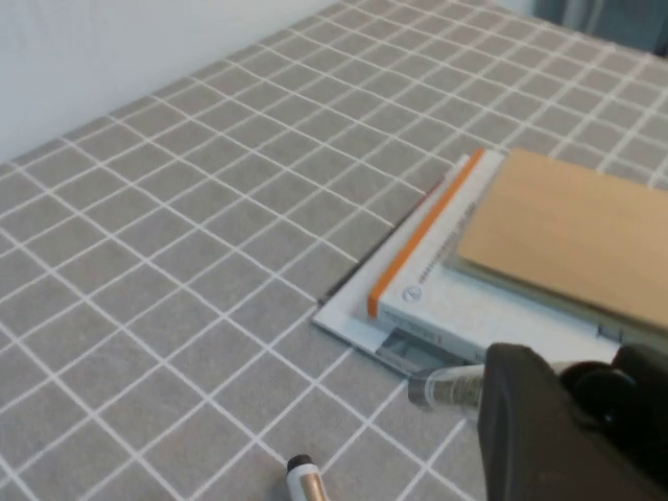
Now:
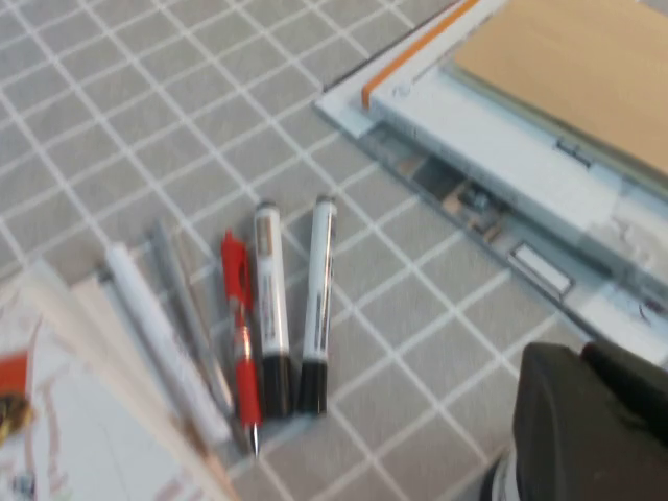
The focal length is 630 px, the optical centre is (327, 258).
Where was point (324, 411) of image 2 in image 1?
out of view
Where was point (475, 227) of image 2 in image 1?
hidden
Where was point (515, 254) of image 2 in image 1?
hidden
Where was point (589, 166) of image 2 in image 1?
hidden
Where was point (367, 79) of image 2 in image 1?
[368, 286]
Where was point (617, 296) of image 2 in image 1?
out of view
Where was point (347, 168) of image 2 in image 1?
[371, 391]
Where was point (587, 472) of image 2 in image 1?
on the gripper
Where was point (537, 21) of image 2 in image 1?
[526, 205]
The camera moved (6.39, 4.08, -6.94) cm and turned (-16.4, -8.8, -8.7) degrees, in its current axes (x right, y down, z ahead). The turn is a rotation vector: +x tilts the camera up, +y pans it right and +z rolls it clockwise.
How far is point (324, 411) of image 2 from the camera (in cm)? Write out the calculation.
Same point in image 1: out of view, so can't triangulate
Estimated depth ≈ 34.7 cm
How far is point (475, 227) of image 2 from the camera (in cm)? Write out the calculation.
Same point in image 1: hidden, so can't triangulate
Estimated depth ≈ 40.6 cm
